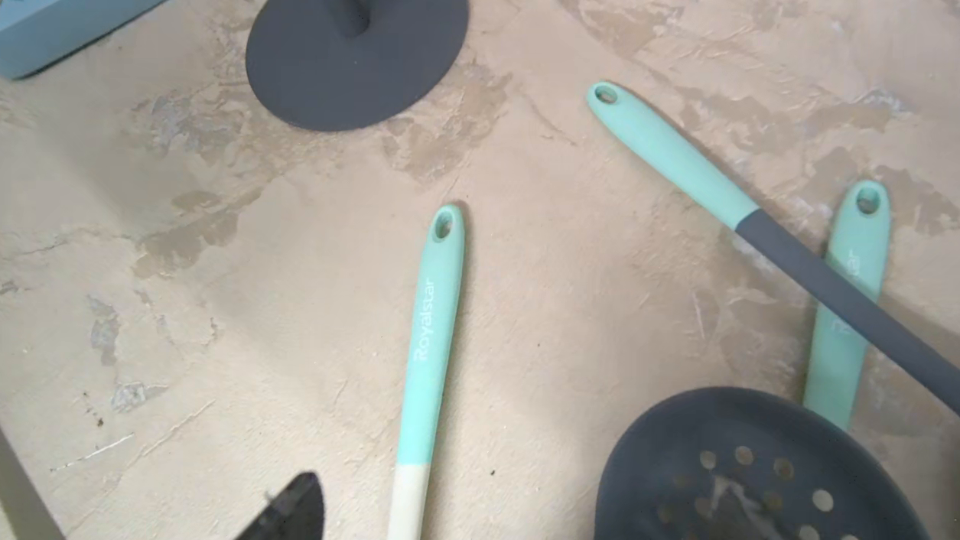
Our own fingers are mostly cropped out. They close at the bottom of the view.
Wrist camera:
The along-axis distance from the fingertips to the grey skimmer at (x=855, y=463) works out to 44 millimeters.
The lateral move that lines the hand up with the grey skimmer at (x=855, y=463) is 98 millimeters to the right.
Measured against the claw, the teal-and-cream handle at (x=427, y=369) lies left.
Along the tool axis, the teal-and-cream handle at (x=427, y=369) sits beyond the tool tip by 109 millimeters.
